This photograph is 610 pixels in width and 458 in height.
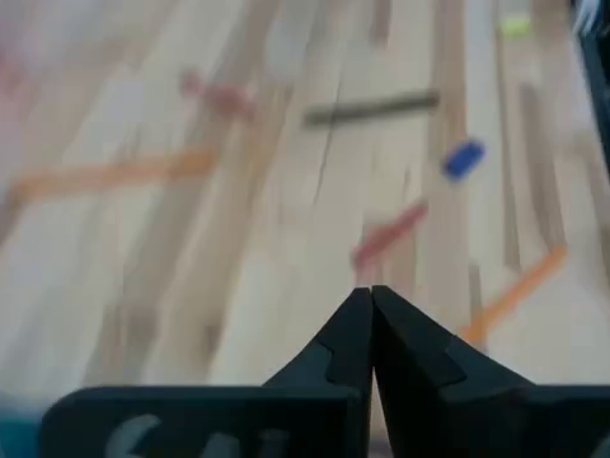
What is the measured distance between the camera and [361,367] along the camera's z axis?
0.208ft

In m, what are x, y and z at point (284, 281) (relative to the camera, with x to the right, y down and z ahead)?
(-0.015, 0.040, 0.312)

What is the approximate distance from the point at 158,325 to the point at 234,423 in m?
0.278

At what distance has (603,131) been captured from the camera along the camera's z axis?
412 mm

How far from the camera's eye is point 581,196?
36.6 cm

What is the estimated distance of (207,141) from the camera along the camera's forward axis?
1.239 feet

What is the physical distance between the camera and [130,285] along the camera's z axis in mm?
306

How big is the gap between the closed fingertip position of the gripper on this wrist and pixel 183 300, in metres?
0.221

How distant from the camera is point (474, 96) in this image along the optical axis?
0.427m

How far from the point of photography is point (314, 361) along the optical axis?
0.214ft

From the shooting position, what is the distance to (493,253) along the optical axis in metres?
0.331

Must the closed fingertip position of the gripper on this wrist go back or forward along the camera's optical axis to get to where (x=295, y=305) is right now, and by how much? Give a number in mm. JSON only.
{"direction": "forward", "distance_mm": 194}

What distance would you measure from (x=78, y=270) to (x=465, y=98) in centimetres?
39.2

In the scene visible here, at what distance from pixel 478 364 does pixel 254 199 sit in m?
0.298

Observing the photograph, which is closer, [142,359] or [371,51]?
[142,359]

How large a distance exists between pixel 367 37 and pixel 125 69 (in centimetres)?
26.1

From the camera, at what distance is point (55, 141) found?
37.0 cm

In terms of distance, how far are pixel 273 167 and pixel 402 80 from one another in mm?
180

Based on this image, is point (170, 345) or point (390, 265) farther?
point (390, 265)

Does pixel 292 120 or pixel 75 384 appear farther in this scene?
pixel 292 120

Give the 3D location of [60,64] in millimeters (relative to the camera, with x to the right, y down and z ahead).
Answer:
(-240, -162, 419)

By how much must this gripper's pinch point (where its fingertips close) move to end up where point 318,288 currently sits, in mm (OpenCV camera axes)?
(-7, 24, 202)

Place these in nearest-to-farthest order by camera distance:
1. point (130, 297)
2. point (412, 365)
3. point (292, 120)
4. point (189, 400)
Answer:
point (189, 400)
point (412, 365)
point (130, 297)
point (292, 120)

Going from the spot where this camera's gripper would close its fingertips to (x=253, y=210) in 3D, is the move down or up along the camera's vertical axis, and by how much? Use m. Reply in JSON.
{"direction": "up", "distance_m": 0.035}

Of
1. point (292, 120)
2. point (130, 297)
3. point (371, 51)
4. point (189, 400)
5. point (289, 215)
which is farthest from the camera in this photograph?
point (371, 51)

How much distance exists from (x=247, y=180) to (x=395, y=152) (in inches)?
5.51

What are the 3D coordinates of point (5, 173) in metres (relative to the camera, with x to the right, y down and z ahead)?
(-0.244, -0.045, 0.351)
